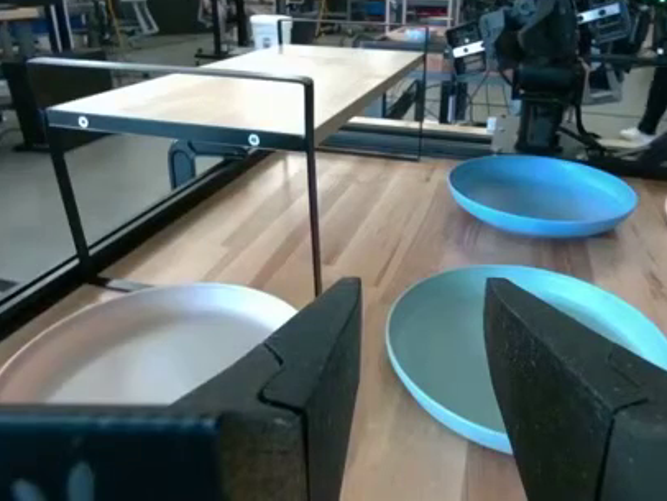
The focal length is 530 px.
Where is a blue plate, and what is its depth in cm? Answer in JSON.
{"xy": [539, 196], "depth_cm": 62.4}
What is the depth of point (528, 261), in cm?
48.6
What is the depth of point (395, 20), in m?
2.448
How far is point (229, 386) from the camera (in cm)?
6.3
